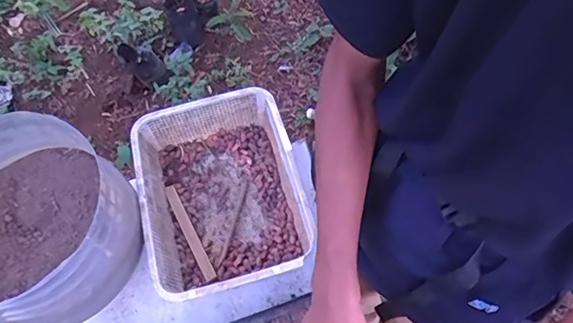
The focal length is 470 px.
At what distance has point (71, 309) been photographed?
1.871 ft

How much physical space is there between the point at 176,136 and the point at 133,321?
0.28m

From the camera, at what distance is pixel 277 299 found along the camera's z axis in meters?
0.67

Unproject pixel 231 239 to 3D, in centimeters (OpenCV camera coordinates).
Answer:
(-8.1, 11.5, 69.6)

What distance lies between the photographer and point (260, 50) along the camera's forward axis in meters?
1.77

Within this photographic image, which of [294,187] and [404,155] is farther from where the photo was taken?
[294,187]

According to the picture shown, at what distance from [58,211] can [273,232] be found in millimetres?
297

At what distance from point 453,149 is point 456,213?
0.359ft

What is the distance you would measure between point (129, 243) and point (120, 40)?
114.0cm

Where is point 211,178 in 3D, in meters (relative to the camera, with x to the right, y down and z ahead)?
(-0.119, 0.026, 0.749)

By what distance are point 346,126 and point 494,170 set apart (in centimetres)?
16.8

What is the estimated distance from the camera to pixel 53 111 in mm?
1589

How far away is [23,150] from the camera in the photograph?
0.66 metres

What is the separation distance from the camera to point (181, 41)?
1673 millimetres

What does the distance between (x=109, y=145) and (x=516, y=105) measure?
1.48 m

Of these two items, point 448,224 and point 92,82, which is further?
point 92,82

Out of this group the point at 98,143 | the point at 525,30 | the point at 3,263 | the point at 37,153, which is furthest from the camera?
the point at 98,143

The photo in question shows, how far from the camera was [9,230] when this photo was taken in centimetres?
62.7

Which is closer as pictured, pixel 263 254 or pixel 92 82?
pixel 263 254

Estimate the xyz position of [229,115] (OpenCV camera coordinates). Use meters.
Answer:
(-0.091, -0.074, 0.753)

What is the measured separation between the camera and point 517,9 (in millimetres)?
264

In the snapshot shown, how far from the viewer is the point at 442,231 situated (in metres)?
0.46

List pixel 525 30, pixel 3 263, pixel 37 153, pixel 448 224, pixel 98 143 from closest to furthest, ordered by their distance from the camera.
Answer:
1. pixel 525 30
2. pixel 448 224
3. pixel 3 263
4. pixel 37 153
5. pixel 98 143
